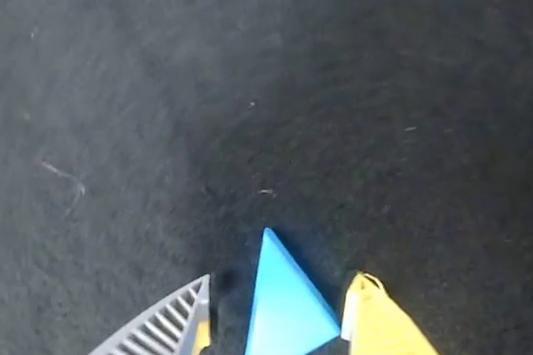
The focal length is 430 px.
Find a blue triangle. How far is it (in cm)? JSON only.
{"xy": [294, 322], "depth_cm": 10.8}
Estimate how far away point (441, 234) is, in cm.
9.9
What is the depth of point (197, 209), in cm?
10.4
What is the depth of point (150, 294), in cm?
11.3
